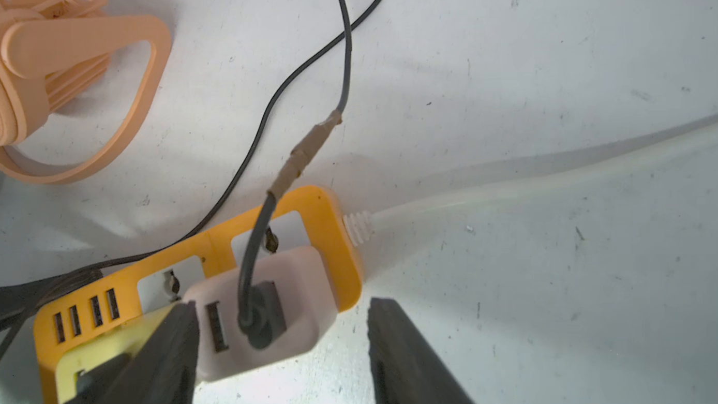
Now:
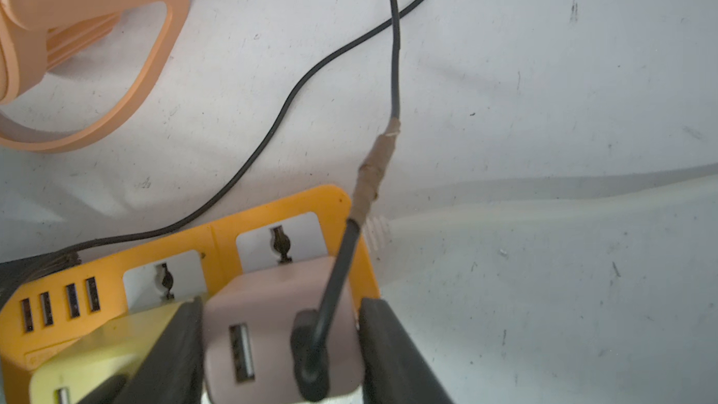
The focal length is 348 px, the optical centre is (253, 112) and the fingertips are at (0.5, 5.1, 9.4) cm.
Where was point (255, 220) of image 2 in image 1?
[246, 223]
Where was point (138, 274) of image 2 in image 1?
[149, 282]
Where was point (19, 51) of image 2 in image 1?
[21, 97]
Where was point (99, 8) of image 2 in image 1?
[87, 52]
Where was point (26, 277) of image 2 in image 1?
[55, 291]
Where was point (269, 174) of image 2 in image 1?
[255, 182]
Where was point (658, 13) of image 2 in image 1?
out of view
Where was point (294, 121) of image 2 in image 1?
[273, 131]
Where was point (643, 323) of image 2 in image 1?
[611, 282]
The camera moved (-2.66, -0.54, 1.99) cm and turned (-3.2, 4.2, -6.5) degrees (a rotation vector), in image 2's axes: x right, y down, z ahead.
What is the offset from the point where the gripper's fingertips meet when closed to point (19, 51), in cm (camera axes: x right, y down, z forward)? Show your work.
Match in image 1: (21, 97)
Lens distortion: small
With the camera's turn undone = (21, 97) rotated by (3.2, -4.2, 6.5) degrees = (-15, 47)
Disparity in x = -15 - 19 = -34 px
Pixels from centre = -15 - 253 = -268 px
Depth = (focal length * move right - pixels from centre * move ahead) / disparity = (348 * (-2.66) - (-268) * 1.99) / (-34) = (-925.68 - (-533.32)) / (-34) = -392.36 / (-34) = 11.5 cm
Right of the camera ≈ -7.8 cm
Down from the camera ≈ -1.9 cm
From the fingertips = (right, down, depth) - fingertips = (-7.8, -1.9, 11.5) - (0.5, 5.1, 9.4) = (-8.3, -7.0, 2.1) cm
Between the fingers? no
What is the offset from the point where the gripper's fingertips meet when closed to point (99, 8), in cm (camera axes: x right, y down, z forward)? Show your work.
Match in image 1: (87, 52)
Lens distortion: small
With the camera's turn undone = (87, 52) rotated by (3.2, -4.2, 6.5) degrees = (62, 8)
Disparity in x = 62 - 99 = -37 px
Pixels from centre = 62 - 253 = -191 px
Depth = (focal length * move right - pixels from centre * move ahead) / disparity = (348 * (-2.66) - (-191) * 1.99) / (-37) = (-925.68 - (-380.09)) / (-37) = -545.59 / (-37) = 14.7 cm
Right of the camera ≈ -6.6 cm
Down from the camera ≈ -4.2 cm
From the fingertips = (right, down, depth) - fingertips = (-6.6, -4.2, 14.7) - (0.5, 5.1, 9.4) = (-7.1, -9.3, 5.3) cm
Between the fingers? no
